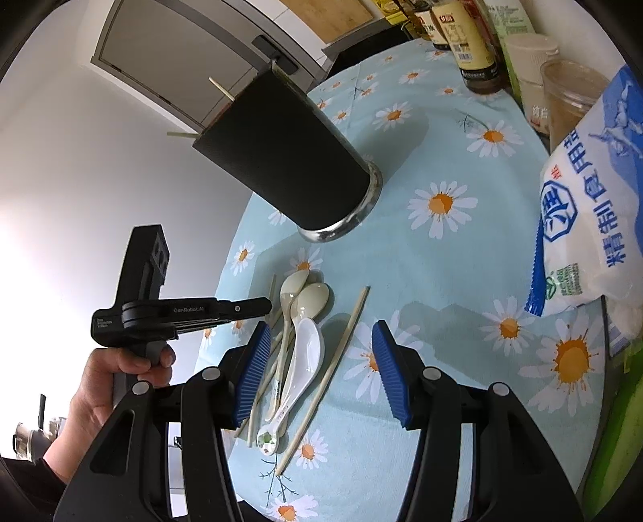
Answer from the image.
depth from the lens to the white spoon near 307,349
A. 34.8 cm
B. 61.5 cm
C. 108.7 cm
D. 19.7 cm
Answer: D.
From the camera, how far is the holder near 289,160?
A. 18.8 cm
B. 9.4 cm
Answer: A.
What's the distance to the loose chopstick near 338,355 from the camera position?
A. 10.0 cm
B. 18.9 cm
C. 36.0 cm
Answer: B.
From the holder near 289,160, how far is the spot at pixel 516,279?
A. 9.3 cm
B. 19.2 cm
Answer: B.
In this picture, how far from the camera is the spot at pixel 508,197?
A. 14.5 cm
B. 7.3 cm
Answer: A.
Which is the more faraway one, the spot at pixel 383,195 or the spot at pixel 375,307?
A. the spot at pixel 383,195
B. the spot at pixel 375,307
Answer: A.
